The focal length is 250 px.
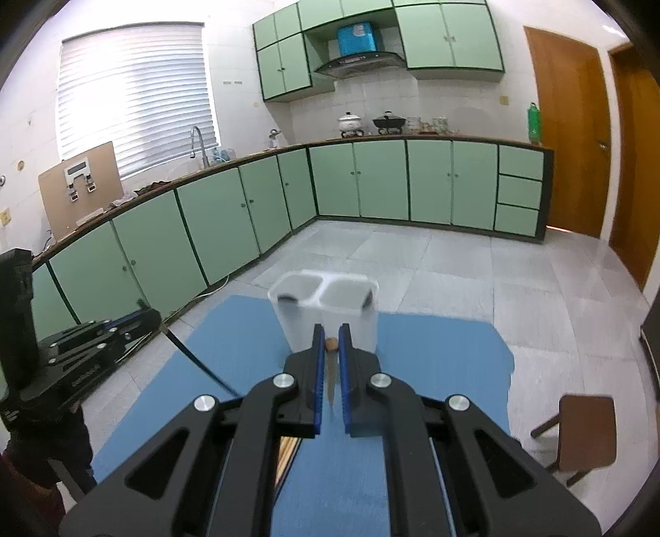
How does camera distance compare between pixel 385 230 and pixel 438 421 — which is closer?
pixel 438 421

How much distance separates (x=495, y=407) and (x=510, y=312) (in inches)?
41.48

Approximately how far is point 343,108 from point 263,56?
1093mm

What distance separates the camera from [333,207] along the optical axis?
243.2cm

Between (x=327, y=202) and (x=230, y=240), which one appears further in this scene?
(x=327, y=202)

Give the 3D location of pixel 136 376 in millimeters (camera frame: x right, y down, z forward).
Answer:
(-1052, 573, 976)

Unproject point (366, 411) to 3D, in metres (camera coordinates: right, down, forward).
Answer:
(0.010, 0.042, 0.067)

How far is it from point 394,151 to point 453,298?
126.7 cm

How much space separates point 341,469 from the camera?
23.3cm

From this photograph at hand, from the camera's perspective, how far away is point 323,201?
2.453 m

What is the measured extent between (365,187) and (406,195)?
0.381m

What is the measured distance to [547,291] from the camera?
3.588 ft

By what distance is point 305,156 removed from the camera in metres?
2.225

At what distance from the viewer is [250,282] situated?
5.474ft

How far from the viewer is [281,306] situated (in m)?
0.348

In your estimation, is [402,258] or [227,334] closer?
[227,334]

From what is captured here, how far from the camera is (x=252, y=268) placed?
183.4cm

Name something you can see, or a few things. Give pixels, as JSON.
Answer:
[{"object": "brown stool", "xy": [582, 434]}, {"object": "bamboo chopstick", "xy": [330, 345]}]
